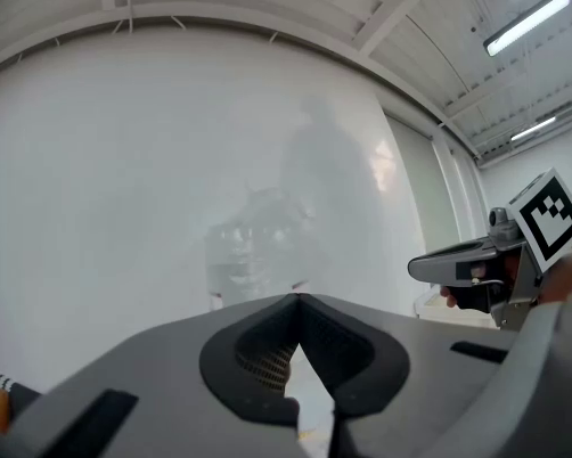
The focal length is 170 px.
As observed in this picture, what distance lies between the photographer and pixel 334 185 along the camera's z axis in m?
0.752

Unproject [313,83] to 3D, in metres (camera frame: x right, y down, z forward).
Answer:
(0.167, -0.912, 0.852)

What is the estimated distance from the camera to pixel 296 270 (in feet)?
1.290

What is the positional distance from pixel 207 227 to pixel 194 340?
0.529 m

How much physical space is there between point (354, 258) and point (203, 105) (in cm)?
94.5

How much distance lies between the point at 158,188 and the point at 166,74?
61.7 cm

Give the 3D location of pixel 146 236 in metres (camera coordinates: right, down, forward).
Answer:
(-0.446, 0.032, 0.472)

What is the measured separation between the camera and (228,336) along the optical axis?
6.8cm

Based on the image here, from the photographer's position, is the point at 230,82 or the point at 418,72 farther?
the point at 418,72

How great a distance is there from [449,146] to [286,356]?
3422 mm

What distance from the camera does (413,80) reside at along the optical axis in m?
1.170

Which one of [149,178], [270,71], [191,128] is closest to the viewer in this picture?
[149,178]

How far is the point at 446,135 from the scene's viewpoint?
1737 millimetres

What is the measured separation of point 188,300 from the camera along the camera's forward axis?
48.8cm

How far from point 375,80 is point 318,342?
2041mm

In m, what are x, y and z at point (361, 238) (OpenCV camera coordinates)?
(0.351, 0.049, 0.757)

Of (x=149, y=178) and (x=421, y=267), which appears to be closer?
(x=421, y=267)

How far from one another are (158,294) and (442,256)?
0.667 metres

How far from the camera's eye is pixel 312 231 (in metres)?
0.673

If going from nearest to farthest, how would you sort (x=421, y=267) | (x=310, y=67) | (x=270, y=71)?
(x=421, y=267)
(x=270, y=71)
(x=310, y=67)

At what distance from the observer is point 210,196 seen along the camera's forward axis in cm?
56.0

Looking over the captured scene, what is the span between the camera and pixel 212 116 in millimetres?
601

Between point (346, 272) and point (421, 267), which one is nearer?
point (421, 267)
